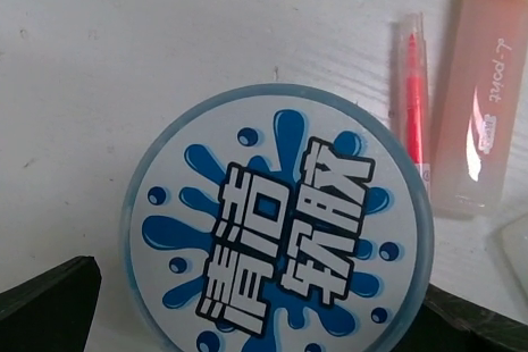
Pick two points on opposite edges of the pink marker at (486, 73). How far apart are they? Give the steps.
Physical size ≈ 2.3 cm
Endpoints: (450, 67), (520, 79)
Size in the image = √((520 − 450)² + (79 − 67)²) = 71 px
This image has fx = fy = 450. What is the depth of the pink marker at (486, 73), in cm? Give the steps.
Distance from the camera = focal length × physical size / size in the image = 450 × 2.3 / 71 = 14.6 cm
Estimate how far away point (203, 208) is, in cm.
8.8
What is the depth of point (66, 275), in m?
0.125
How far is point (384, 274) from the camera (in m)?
0.089
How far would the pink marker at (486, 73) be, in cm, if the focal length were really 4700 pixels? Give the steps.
Distance from the camera = focal length × physical size / size in the image = 4700 × 2.3 / 71 = 152.3 cm
